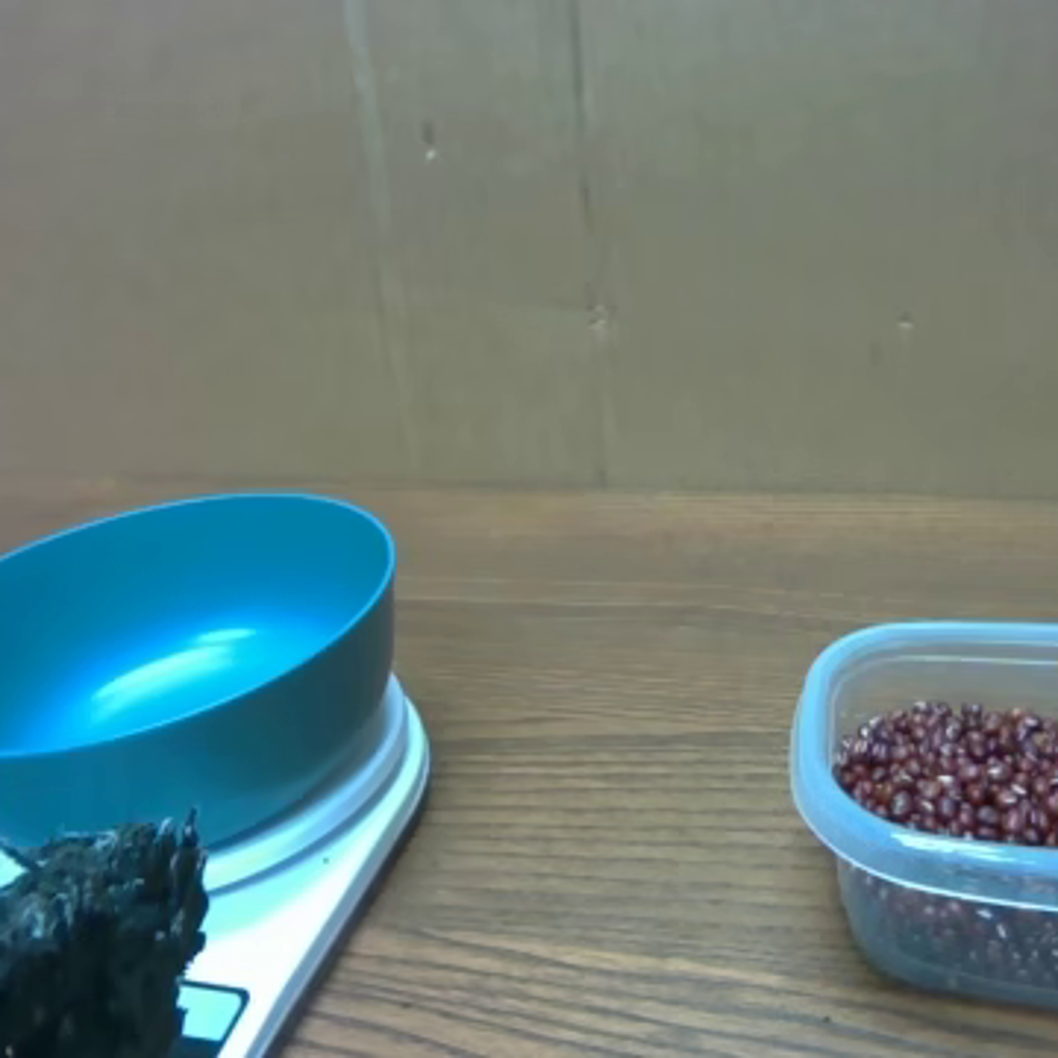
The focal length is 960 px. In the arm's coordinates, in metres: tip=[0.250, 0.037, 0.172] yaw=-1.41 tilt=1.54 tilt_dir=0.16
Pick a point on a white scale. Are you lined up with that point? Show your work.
White scale: at (289, 877)
Where the gripper would land if lowered vertically: below the image
Error right in the image ≈ -0.135 m
Error up in the image ≈ 0.160 m
Image right, in the arm's axes = (cos(yaw), sin(yaw)) = (cos(-1.41), sin(-1.41)) = (0.160, -0.987)
Image up, in the arm's axes = (-sin(yaw), cos(yaw)) = (0.987, 0.160)
Move = error right × image right + error up × image up = -0.135 × (0.160, -0.987) + 0.160 × (0.987, 0.160) = (0.136, 0.159) m
New position = tip + move = (0.250, 0.037) + (0.136, 0.159) = (0.386, 0.196) m
Length of the move = √(0.136² + 0.159²) = 0.209 m
Lined up (within 0.02 m)? 0.209 ≥ 0.02, so no
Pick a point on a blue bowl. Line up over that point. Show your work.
Blue bowl: at (133, 677)
Where the gripper would land if lowered vertically: below the image
Error right in the image ≈ -0.227 m
Error up in the image ≈ 0.245 m
Image right, in the arm's axes = (cos(yaw), sin(yaw)) = (cos(-1.41), sin(-1.41)) = (0.160, -0.987)
Image up, in the arm's axes = (-sin(yaw), cos(yaw)) = (0.987, 0.160)
Move = error right × image right + error up × image up = -0.227 × (0.160, -0.987) + 0.245 × (0.987, 0.160) = (0.205, 0.263) m
New position = tip + move = (0.250, 0.037) + (0.205, 0.263) = (0.455, 0.300) m
Length of the move = √(0.205² + 0.263²) = 0.333 m
Lined up before moving (within 0.02 m)? 0.333 ≥ 0.02, so no
